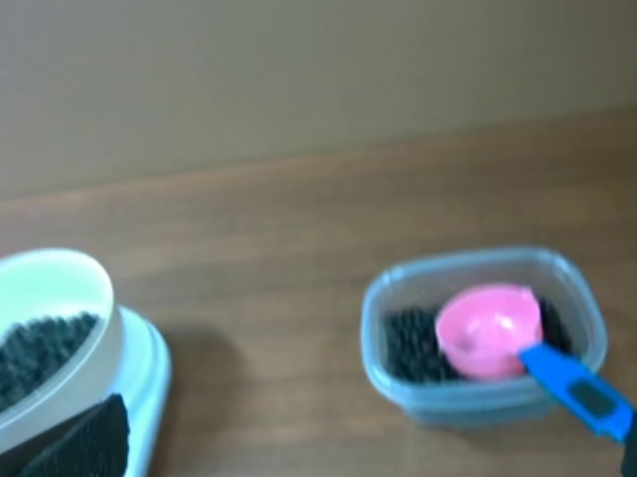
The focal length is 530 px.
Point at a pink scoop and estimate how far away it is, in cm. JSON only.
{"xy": [485, 327], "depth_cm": 39.9}
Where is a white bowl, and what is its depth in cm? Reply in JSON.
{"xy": [51, 281], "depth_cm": 43.7}
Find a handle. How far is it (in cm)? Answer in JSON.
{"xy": [580, 391], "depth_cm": 29.3}
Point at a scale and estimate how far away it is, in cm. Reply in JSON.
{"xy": [146, 370], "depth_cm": 41.2}
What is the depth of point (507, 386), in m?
0.32
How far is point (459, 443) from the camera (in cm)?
37.3
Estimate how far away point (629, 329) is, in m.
0.42
